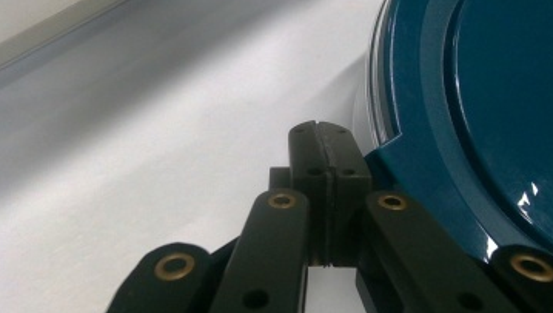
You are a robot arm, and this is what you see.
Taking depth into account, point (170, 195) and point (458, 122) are 0.108 metres apart.
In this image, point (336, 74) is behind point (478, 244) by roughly 0.080 metres.
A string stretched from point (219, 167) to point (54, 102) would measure 0.071 metres.
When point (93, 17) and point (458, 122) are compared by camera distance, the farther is point (93, 17).
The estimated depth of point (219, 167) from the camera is 0.144 metres.
